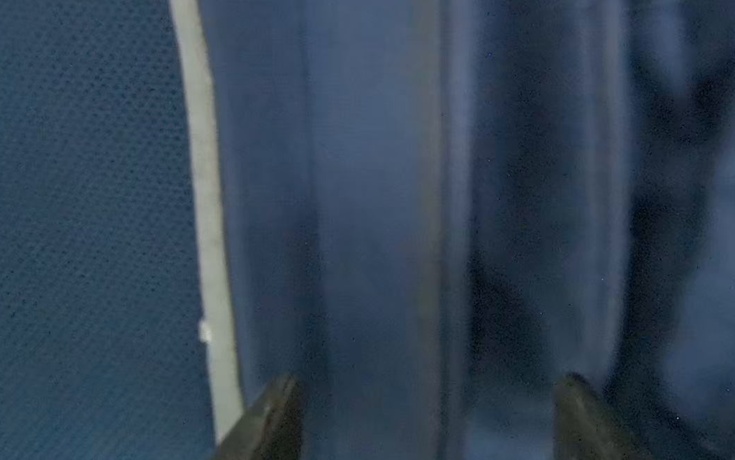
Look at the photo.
Report the depth value at the spot at pixel (195, 205).
=> about 4.5 in
how far is the spot at pixel (195, 205) from the spot at pixel (11, 84) in real life
=> about 1.8 in
Which one is more in the foreground, the spot at pixel (244, 420) or the spot at pixel (77, 333)?
=> the spot at pixel (244, 420)
Calculate the distance from the spot at pixel (67, 147) to the spot at pixel (178, 61).
=> about 1.3 in
Where along the depth axis is the spot at pixel (11, 84), counting from the camera?
=> about 4.3 in
How far back from the lens is the spot at pixel (260, 316)?
=> about 4.5 in
How far does the spot at pixel (178, 61) lie from the point of view of this shot?
=> about 4.0 in
